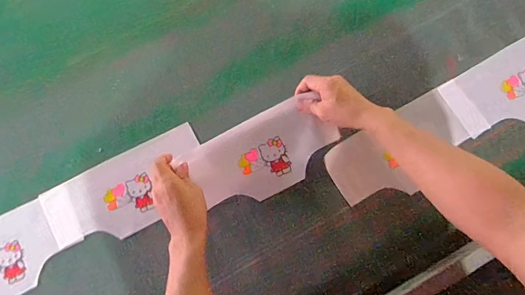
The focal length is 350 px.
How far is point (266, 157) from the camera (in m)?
0.582
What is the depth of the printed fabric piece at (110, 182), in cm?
61.8
